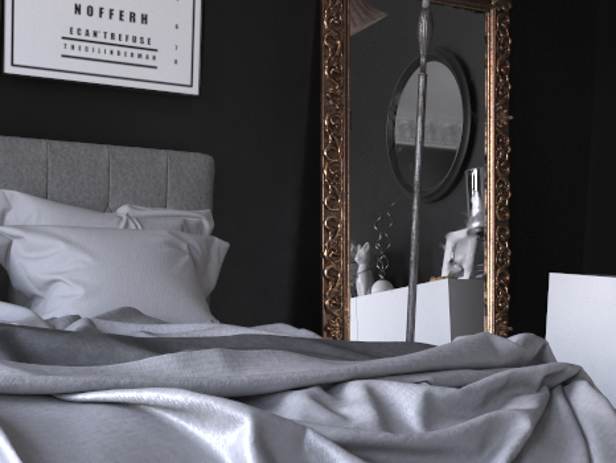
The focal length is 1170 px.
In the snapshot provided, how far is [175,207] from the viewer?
4655mm

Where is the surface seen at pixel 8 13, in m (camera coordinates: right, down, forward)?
(-1.08, -0.78, 4.48)

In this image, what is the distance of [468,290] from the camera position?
5.34 meters

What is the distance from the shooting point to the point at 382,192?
5.16 metres

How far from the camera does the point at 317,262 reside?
5.14 metres

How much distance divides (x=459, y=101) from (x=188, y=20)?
1.31 m

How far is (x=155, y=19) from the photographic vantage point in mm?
4739

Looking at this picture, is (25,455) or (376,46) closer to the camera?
(25,455)

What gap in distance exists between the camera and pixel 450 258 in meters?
5.30

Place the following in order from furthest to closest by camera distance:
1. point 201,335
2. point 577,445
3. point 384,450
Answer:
point 201,335 > point 577,445 > point 384,450

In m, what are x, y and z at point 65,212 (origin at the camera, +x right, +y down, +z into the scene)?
(-0.86, -0.06, 4.28)

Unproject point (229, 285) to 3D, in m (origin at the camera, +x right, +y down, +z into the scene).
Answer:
(-0.33, 0.23, 4.95)

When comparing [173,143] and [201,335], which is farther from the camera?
[173,143]

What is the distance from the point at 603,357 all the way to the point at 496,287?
2.57 ft

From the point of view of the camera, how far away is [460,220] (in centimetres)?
535

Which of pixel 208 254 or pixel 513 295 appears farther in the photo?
pixel 513 295

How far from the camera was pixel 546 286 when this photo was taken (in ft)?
18.8

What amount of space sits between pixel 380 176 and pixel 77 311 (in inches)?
69.8

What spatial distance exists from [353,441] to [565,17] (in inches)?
160

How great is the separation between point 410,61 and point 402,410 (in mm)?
3147

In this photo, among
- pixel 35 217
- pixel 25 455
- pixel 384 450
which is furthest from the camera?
pixel 35 217

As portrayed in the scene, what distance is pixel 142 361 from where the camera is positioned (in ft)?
7.95

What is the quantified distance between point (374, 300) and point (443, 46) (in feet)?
3.94
